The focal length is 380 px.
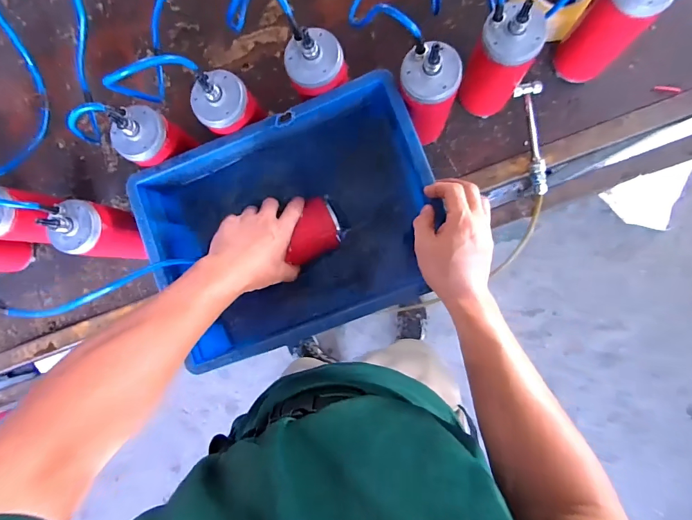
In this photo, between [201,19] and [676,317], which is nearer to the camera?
[201,19]

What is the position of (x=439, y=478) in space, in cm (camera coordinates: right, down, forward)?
(7.5, 17.4, 29.9)

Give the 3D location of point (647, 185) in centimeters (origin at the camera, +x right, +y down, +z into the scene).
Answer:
(98.5, -24.4, 122.5)

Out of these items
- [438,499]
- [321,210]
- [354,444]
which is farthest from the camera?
[321,210]

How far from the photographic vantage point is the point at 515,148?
61.9cm

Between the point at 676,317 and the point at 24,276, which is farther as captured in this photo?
the point at 676,317

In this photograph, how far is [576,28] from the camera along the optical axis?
0.536 metres

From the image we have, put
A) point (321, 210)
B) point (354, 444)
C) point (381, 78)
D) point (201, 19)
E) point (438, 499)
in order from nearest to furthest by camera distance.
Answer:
point (438, 499) → point (354, 444) → point (381, 78) → point (321, 210) → point (201, 19)

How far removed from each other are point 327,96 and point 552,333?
1.187 meters

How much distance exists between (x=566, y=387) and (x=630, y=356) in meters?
0.228

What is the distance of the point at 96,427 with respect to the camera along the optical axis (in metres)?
0.319

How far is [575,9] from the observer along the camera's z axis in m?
0.547

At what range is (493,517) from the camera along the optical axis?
26.0 centimetres

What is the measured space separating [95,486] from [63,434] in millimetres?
1454

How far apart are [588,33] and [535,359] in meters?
1.086

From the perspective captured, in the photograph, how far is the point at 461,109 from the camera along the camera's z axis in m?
0.615

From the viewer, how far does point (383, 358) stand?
23.85 inches

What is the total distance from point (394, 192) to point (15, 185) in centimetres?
68.6

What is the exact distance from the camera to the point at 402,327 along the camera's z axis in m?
1.330

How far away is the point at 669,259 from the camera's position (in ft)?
4.041

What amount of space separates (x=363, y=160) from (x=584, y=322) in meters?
1.144

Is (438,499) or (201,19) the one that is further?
(201,19)

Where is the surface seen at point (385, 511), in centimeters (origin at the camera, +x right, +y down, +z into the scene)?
(2.7, 17.4, 26.0)
